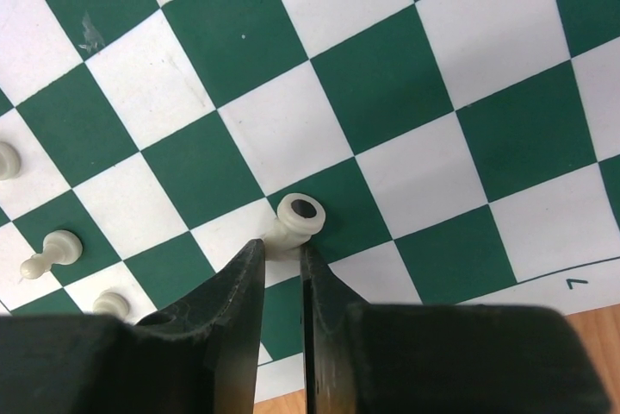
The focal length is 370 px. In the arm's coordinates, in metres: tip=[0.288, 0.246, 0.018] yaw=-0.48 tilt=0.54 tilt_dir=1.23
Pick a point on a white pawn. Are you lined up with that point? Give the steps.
White pawn: at (60, 250)
Going straight down, the gripper lands at: (282, 247)
Offset right in the picture ≈ -0.095 m
Offset up in the picture ≈ -0.002 m
Picture right, in the arm's axes = (cos(yaw), sin(yaw)) = (cos(-0.48), sin(-0.48)) = (0.887, -0.462)
Picture up, in the arm's axes = (-sin(yaw), cos(yaw)) = (0.462, 0.887)
Move = offset right × picture right + offset up × picture up = -0.095 × (0.887, -0.462) + (-0.002) × (0.462, 0.887) = (-0.085, 0.042) m
New position = tip + move = (0.288, 0.246) + (-0.085, 0.042) = (0.203, 0.288) m
Length of the move = √((-0.085)² + 0.042²) = 0.095 m
Lined up (within 0.02 m)? 0.095 ≥ 0.02, so no
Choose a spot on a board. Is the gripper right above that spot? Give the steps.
Board: at (459, 118)
Going straight down, the gripper lands at: (282, 247)
Offset right in the picture ≈ 0.062 m
Offset up in the picture ≈ 0.052 m
Picture right, in the arm's axes = (cos(yaw), sin(yaw)) = (cos(-0.48), sin(-0.48)) = (0.887, -0.462)
Picture up, in the arm's axes = (-sin(yaw), cos(yaw)) = (0.462, 0.887)
Move = offset right × picture right + offset up × picture up = 0.062 × (0.887, -0.462) + 0.052 × (0.462, 0.887) = (0.079, 0.017) m
New position = tip + move = (0.288, 0.246) + (0.079, 0.017) = (0.367, 0.263) m
Length of the move = √(0.079² + 0.017²) = 0.081 m
Lined up (within 0.02 m)? 0.081 ≥ 0.02, so no
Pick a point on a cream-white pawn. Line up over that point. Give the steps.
Cream-white pawn: at (111, 304)
Going straight down, the gripper lands at: (282, 247)
Offset right in the picture ≈ -0.079 m
Offset up in the picture ≈ -0.030 m
Picture right, in the arm's axes = (cos(yaw), sin(yaw)) = (cos(-0.48), sin(-0.48)) = (0.887, -0.462)
Picture up, in the arm's axes = (-sin(yaw), cos(yaw)) = (0.462, 0.887)
Move = offset right × picture right + offset up × picture up = -0.079 × (0.887, -0.462) + (-0.030) × (0.462, 0.887) = (-0.084, 0.010) m
New position = tip + move = (0.288, 0.246) + (-0.084, 0.010) = (0.204, 0.256) m
Length of the move = √((-0.084)² + 0.010²) = 0.085 m
Already lined up (within 0.02 m)? 0.085 ≥ 0.02, so no
